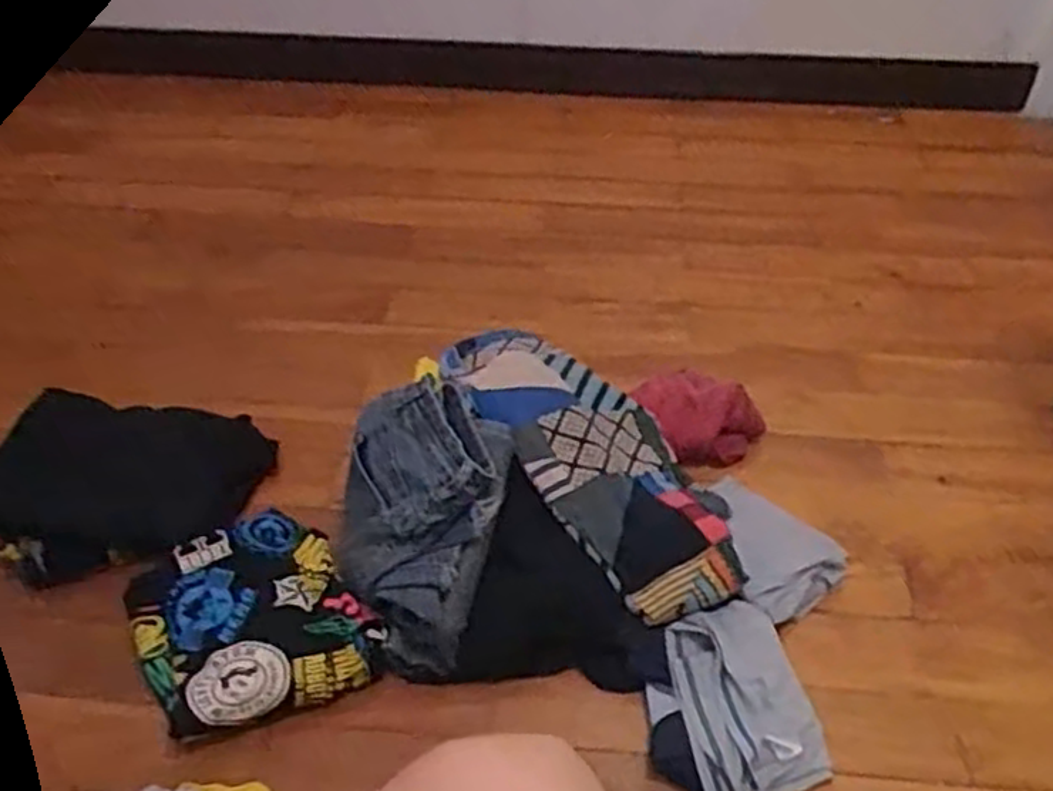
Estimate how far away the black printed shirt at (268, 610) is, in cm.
98.3
